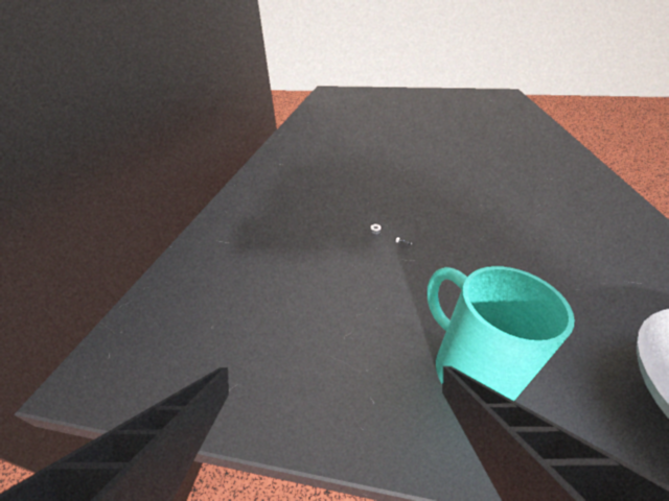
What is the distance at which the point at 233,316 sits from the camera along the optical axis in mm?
326

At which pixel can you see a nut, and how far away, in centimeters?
(375, 229), 43.8 centimeters

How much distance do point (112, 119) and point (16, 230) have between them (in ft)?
0.780

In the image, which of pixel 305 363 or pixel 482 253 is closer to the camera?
pixel 305 363

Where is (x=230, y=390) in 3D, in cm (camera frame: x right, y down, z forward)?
(-9.2, 12.4, 26.5)

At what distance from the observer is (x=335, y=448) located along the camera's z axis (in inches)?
9.04

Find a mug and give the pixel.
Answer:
(507, 311)

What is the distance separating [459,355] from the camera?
22.8 cm

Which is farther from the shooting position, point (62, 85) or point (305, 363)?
point (62, 85)

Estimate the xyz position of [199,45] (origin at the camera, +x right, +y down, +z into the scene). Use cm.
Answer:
(-32.8, -49.8, 72.9)

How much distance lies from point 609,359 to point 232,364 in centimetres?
35.1

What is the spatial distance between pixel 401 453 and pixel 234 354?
170 millimetres

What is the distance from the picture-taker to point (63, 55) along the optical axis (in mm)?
436

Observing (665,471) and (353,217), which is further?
(353,217)

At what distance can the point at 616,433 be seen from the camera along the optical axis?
0.233 metres

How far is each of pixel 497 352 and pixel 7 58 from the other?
2.045 ft

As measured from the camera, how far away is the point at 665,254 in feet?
1.262

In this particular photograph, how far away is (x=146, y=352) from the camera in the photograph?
29.6 centimetres

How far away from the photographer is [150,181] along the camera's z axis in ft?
2.030
